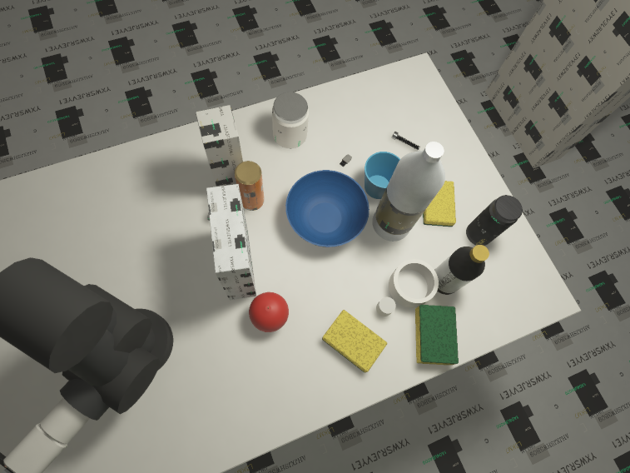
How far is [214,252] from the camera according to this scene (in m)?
0.750

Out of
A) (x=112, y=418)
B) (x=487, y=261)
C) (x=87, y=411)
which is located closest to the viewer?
(x=87, y=411)

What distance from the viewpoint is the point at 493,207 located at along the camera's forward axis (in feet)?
2.910

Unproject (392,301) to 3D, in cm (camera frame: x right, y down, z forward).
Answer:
(15.8, 13.3, 92.0)

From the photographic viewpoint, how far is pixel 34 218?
0.967 meters

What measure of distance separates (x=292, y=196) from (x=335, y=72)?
1524mm

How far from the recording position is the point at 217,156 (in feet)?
2.807

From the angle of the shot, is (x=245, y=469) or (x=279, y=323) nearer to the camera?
(x=279, y=323)

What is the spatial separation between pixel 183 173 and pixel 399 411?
1.261 m

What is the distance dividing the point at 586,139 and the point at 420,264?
1814 mm

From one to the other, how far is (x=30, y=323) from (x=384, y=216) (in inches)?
24.99

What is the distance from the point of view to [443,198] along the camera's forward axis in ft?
3.340

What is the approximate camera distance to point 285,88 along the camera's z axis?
2243 mm

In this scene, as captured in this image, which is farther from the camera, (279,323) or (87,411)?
(279,323)

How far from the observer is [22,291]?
513 mm

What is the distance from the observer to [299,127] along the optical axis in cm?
99.0

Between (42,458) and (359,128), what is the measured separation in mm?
891

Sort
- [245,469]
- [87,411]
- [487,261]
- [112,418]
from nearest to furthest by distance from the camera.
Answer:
[87,411] → [112,418] → [487,261] → [245,469]

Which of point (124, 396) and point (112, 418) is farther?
point (112, 418)

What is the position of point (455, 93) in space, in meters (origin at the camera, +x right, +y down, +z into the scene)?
(0.713, -0.724, 2.298)

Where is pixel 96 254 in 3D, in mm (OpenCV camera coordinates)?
(-458, 37, 948)

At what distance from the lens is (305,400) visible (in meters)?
0.874

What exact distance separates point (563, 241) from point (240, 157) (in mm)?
1732
